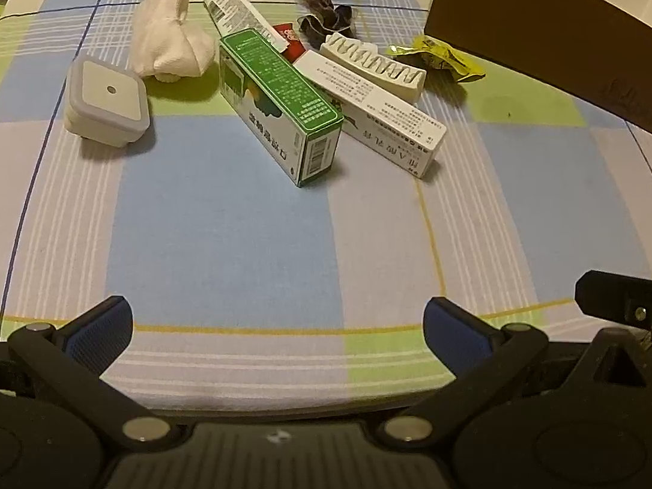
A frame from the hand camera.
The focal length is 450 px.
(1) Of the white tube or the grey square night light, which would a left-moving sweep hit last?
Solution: the grey square night light
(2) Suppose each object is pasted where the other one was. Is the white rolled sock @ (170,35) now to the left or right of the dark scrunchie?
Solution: right
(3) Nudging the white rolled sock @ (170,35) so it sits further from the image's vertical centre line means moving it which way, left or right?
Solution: left
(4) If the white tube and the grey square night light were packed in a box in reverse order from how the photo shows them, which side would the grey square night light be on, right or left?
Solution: right
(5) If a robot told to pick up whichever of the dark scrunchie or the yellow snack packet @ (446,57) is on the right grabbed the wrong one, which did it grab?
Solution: the dark scrunchie
